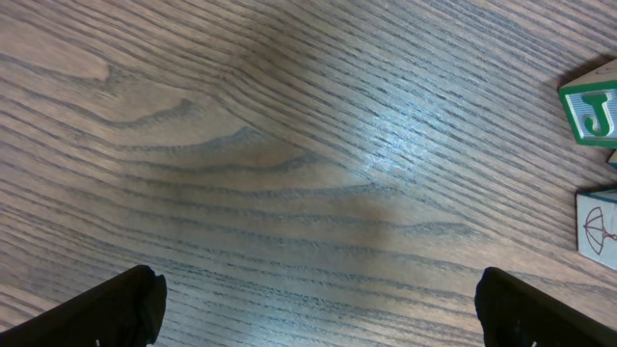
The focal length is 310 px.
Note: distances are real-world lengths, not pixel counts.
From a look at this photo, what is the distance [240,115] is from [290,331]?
0.368 feet

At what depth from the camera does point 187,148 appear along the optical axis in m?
0.148

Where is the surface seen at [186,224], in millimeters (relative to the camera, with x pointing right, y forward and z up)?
(-60, 153, -24)

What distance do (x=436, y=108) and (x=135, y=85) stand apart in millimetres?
140

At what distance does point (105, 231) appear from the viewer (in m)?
0.154

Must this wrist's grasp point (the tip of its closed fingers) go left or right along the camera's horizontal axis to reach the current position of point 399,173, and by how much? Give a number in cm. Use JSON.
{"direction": "right", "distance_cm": 4.4}

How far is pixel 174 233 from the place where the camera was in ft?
0.505

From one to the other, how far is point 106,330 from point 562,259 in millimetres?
193

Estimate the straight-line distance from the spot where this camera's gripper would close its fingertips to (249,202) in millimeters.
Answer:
66

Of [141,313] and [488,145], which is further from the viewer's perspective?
[488,145]

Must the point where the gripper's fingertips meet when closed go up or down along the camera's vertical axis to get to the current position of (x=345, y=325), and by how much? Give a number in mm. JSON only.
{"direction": "down", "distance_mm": 44}

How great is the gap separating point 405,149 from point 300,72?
0.061 metres

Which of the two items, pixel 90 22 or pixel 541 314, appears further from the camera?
pixel 90 22

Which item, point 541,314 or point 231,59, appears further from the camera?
point 231,59

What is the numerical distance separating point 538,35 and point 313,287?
0.518 ft

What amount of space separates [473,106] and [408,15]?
0.167ft

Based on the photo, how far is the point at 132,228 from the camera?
0.154 m

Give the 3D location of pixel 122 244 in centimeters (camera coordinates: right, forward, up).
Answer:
(-9.3, 15.5, -3.5)

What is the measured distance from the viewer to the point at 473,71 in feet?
0.466

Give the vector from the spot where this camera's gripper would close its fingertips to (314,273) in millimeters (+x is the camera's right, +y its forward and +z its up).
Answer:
(3, 61, -16)

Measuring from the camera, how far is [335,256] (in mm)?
155

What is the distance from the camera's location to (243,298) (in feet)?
0.522

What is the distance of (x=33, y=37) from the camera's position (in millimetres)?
141

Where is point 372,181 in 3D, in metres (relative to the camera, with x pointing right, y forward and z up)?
(0.030, 0.150, -0.004)

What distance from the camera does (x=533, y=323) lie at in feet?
0.230
